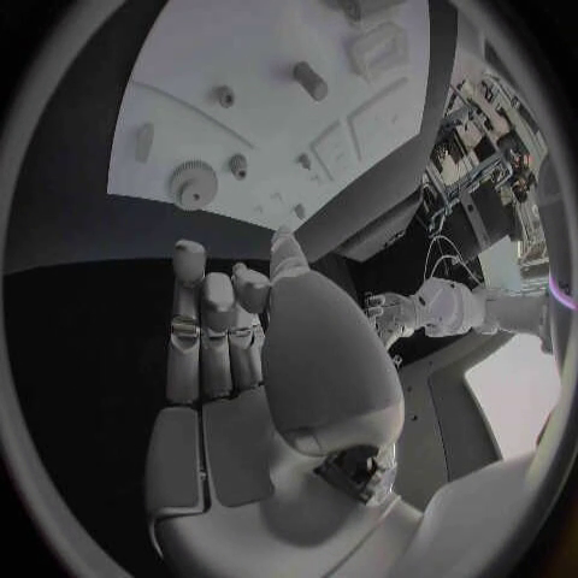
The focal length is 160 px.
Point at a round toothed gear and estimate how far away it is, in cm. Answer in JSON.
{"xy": [193, 183], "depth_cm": 15.2}
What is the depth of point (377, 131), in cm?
20.0
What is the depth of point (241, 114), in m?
0.118
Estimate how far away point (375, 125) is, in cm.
18.8
